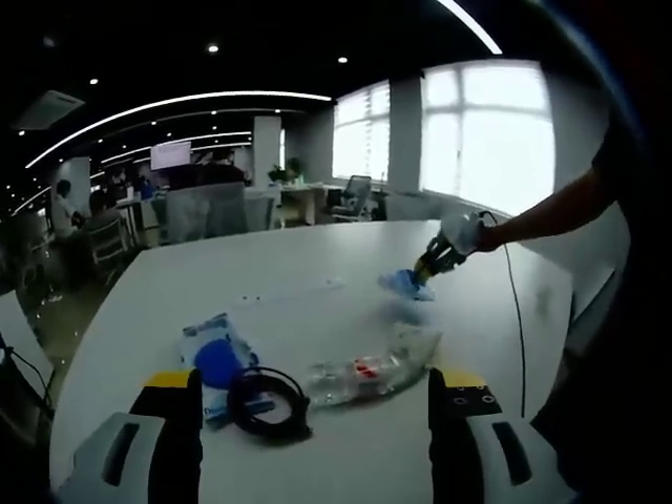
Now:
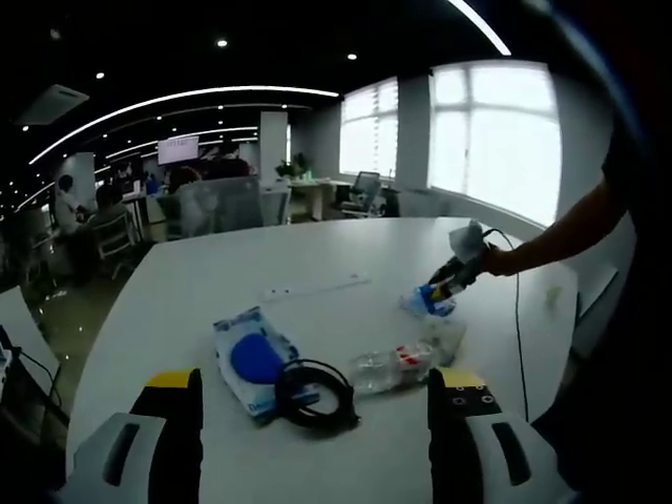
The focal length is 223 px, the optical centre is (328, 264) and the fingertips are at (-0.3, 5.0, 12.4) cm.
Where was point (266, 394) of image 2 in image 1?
[221, 400]
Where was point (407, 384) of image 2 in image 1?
[367, 397]
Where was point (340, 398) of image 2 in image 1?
[294, 408]
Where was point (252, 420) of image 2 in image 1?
[208, 424]
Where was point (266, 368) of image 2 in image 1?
[226, 373]
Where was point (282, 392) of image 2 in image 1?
[235, 398]
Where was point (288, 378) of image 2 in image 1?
[243, 385]
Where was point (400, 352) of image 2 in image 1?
[358, 364]
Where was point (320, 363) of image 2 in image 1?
[277, 372]
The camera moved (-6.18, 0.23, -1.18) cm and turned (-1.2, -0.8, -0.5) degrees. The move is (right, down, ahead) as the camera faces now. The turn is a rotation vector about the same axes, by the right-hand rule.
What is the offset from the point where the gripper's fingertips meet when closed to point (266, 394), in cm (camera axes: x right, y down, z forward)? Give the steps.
Same point in image 1: (221, 400)
Lens distortion: too large to triangulate
Depth by eye: about 27.8 cm
Right of the camera: about -9.0 cm
Down from the camera: about 19.1 cm
From the fingertips = (right, down, depth) - fingertips = (-9.0, 19.1, 27.8) - (-0.3, 5.0, 12.4) = (-8.7, 14.1, 15.4) cm
Between the fingers? no
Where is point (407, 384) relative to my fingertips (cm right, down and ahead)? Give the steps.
Same point in image 1: (367, 397)
Lens distortion: too large to triangulate
Depth by eye: about 29.1 cm
Right of the camera: about 12.3 cm
Down from the camera: about 18.4 cm
From the fingertips = (right, down, depth) - fingertips = (12.3, 18.4, 29.1) - (-0.3, 5.0, 12.4) = (12.6, 13.4, 16.7) cm
Between the fingers? no
